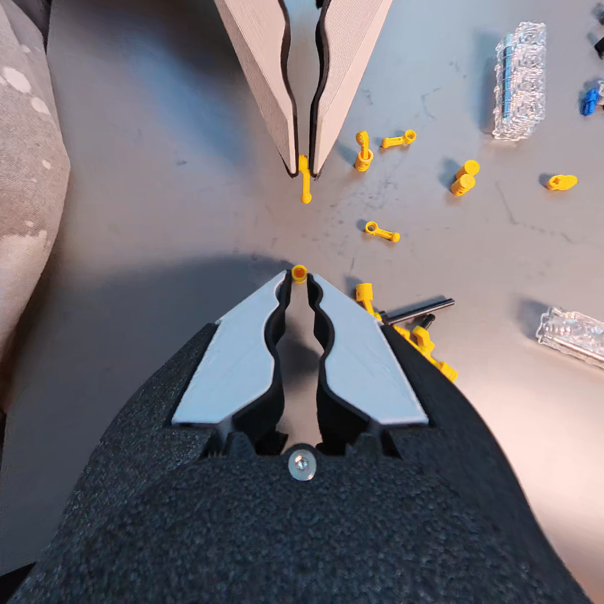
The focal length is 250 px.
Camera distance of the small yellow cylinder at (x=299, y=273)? 155 millimetres
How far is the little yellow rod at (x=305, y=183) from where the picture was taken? 125 millimetres
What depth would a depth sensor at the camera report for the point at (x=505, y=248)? 165 millimetres
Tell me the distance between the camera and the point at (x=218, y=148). 165 millimetres
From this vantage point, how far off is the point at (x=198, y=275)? 156 millimetres
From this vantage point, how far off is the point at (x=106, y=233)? 156 millimetres
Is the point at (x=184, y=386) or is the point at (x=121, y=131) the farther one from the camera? the point at (x=121, y=131)
